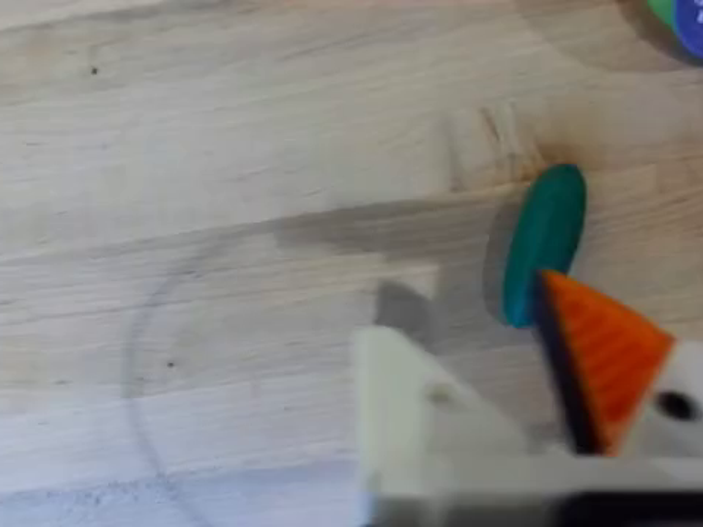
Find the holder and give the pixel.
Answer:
(400, 403)

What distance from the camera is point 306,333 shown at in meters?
0.312

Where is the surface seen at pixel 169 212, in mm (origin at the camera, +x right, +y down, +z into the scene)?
(-107, -30, 320)

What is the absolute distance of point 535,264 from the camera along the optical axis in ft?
0.903

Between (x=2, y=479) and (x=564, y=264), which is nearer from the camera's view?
(x=564, y=264)

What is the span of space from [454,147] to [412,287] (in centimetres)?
8.4

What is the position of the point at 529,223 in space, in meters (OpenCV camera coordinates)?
(0.095, -0.021, 0.280)

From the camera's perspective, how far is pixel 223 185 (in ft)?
1.042

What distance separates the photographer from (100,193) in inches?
12.76

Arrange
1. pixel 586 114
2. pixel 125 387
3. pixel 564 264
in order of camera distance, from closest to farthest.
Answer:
pixel 564 264 → pixel 586 114 → pixel 125 387

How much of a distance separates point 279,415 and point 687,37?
0.966 ft

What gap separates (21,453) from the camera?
328 millimetres

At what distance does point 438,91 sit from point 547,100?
0.062 metres

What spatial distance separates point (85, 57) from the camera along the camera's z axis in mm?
326

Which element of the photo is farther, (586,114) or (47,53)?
(47,53)

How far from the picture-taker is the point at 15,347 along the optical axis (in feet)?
1.078

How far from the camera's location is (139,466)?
0.322m

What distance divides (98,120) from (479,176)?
22.7 centimetres
